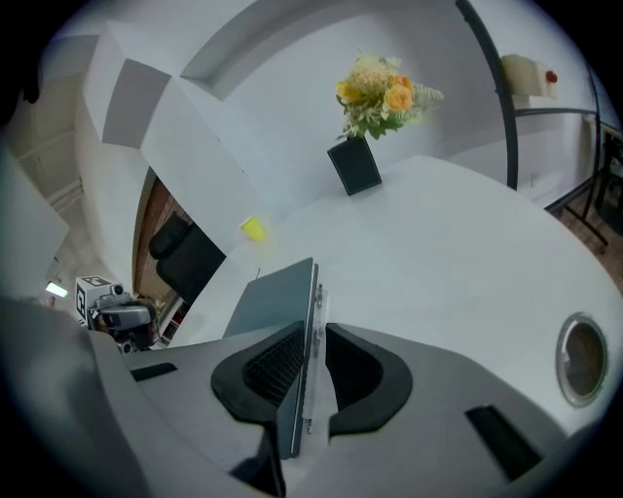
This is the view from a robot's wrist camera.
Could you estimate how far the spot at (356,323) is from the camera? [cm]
~12.1 centimetres

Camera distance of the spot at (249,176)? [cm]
~44.3 centimetres

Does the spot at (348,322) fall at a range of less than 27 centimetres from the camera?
yep

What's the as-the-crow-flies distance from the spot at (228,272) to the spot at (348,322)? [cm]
~42.2 centimetres

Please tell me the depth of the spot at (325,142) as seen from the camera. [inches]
~19.3 inches

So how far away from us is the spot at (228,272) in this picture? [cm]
~42.2 centimetres

